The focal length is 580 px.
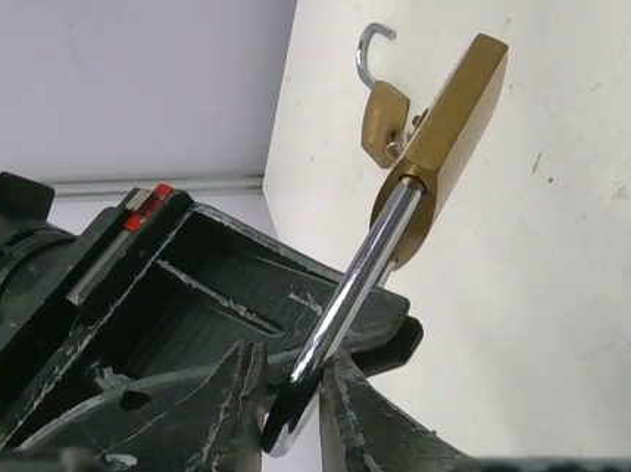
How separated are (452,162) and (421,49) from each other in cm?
38.6

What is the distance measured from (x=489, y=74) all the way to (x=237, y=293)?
9.3 centimetres

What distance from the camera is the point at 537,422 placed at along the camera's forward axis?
38.4 centimetres

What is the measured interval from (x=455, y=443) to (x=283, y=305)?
14.52 inches

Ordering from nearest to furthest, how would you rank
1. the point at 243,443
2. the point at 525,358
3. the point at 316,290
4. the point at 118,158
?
the point at 243,443 < the point at 316,290 < the point at 525,358 < the point at 118,158

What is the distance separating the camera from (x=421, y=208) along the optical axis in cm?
14.2

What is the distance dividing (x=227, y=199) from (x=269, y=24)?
0.303 meters

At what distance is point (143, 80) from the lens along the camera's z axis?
2.791 feet

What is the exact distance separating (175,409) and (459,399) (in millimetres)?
416

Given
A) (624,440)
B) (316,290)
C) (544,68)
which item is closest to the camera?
(316,290)

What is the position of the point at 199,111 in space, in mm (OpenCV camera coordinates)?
(-182, -194, 913)

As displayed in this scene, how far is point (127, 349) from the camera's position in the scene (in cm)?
17.5

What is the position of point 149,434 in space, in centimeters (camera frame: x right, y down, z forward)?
(-2.5, 3.0, 8.3)

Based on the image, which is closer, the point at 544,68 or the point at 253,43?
the point at 544,68

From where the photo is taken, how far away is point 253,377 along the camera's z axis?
115 mm

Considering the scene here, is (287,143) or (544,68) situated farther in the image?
(287,143)

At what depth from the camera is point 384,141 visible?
0.536 metres

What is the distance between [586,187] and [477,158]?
0.106 metres

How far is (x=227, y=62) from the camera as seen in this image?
34.11 inches

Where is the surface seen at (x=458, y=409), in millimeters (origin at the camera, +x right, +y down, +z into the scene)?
(118, 144, 471)

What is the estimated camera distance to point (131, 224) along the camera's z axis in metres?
0.185

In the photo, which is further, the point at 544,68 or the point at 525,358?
the point at 525,358

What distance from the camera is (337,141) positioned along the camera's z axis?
2.241 ft
